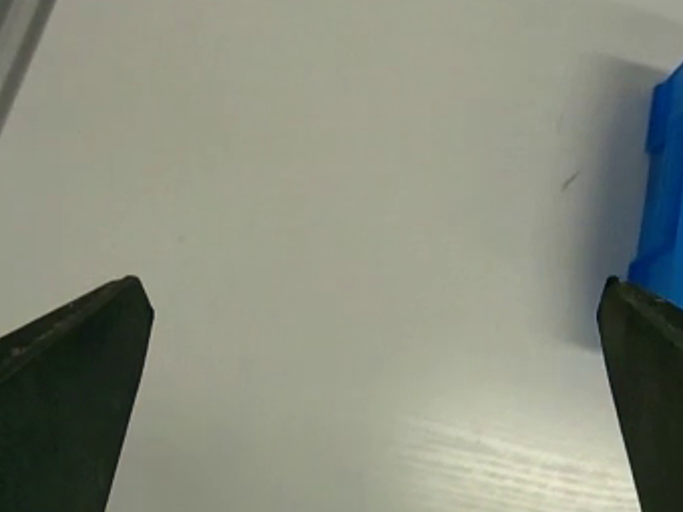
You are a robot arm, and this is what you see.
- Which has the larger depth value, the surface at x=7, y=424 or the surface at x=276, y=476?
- the surface at x=276, y=476
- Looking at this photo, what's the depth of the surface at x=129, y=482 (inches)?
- 17.3 in
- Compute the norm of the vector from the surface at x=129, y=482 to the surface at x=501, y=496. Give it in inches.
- 8.1 in
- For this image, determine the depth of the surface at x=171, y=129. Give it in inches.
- 19.3 in
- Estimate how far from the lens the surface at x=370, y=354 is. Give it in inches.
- 18.4 in
